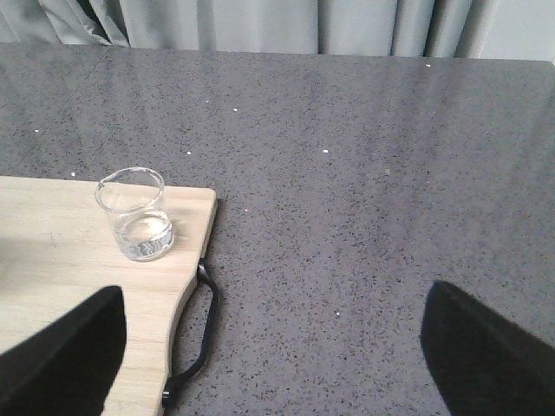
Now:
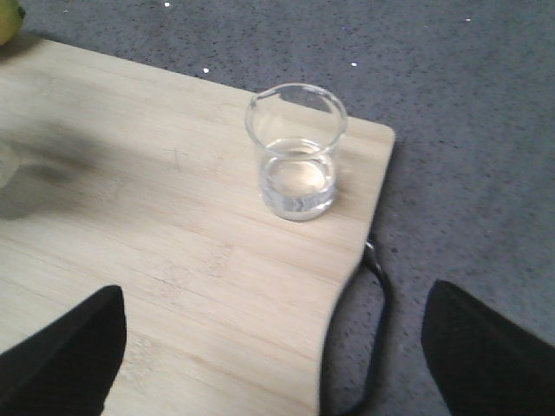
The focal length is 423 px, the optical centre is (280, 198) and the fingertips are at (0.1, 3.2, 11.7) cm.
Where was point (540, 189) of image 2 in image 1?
[314, 211]
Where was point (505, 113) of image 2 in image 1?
[292, 169]
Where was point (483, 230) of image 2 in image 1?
[279, 242]
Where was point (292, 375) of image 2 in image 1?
[148, 355]
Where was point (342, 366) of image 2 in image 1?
[189, 347]
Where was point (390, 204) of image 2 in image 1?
[218, 240]
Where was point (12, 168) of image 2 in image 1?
out of view
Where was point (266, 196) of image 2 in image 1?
[122, 248]
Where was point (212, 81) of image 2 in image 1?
[77, 180]
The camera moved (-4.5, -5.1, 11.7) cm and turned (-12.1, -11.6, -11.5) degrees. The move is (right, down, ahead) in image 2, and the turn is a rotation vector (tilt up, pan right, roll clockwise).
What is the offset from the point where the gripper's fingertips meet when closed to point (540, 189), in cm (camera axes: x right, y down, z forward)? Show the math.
Same point in image 1: (314, 211)
Lens distortion: small
Without the rotation = (314, 211) rotated by (12.1, 11.6, 11.5) degrees = (410, 136)
Disparity in x = 410 − 540 = -130 px
Pixels from centre = 410 − 280 = 130 px
Depth = (focal length × move right − pixels from centre × move ahead) / disparity = (423 × (-4.5) − 130 × 11.7) / (-130) = (-1903.5 − 1521) / (-130) = -3424.5 / (-130) = 26.3 cm
Right of the camera ≈ 15.9 cm
Down from the camera ≈ -0.6 cm
Offset = (right, down, depth) − fingertips = (15.9, -0.6, 26.3) − (0.1, 3.2, 11.7) = (15.8, -3.8, 14.6) cm
Between the fingers? no
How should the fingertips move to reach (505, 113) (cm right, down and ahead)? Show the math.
Same point in image 1: (292, 169)
Lens distortion: small
Without the rotation = (292, 169) rotated by (12.1, 11.6, 11.5) degrees = (397, 87)
Disparity in x = 397 − 505 = -108 px
Pixels from centre = 397 − 280 = 117 px
Depth = (focal length × move right − pixels from centre × move ahead) / disparity = (423 × (-4.5) − 117 × 11.7) / (-108) = (-1903.5 − 1368.9) / (-108) = -3272.4 / (-108) = 30.3 cm
Right of the camera ≈ 15.9 cm
Down from the camera ≈ -6.0 cm
Offset = (right, down, depth) − fingertips = (15.9, -6.0, 30.3) − (0.1, 3.2, 11.7) = (15.8, -9.2, 18.6) cm
Between the fingers? no
